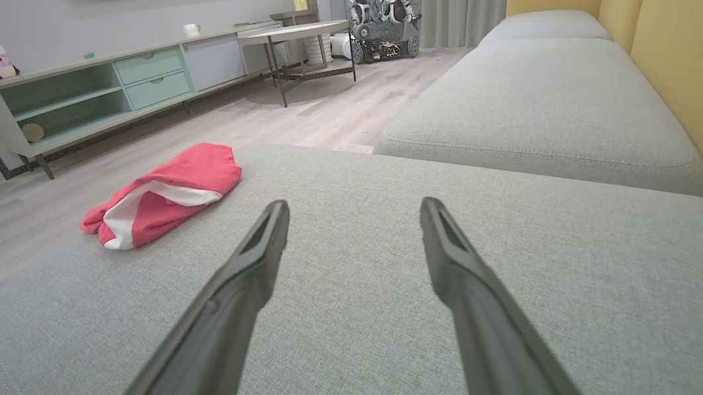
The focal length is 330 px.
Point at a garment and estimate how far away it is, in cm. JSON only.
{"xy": [171, 194], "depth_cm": 39.8}
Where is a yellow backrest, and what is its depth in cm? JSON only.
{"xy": [701, 55], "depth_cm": 58.3}
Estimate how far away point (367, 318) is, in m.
0.250
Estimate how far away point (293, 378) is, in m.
0.222
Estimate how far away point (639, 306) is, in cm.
22.1
